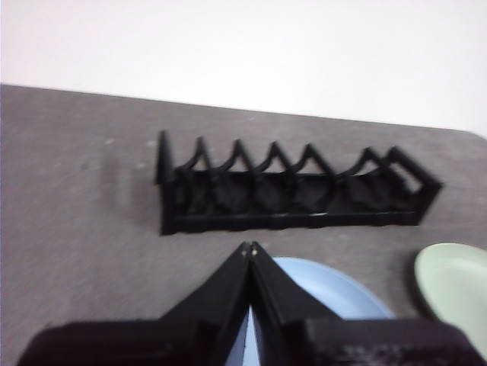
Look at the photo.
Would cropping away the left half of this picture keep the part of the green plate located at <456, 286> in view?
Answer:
Yes
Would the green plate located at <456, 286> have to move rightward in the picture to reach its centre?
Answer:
No
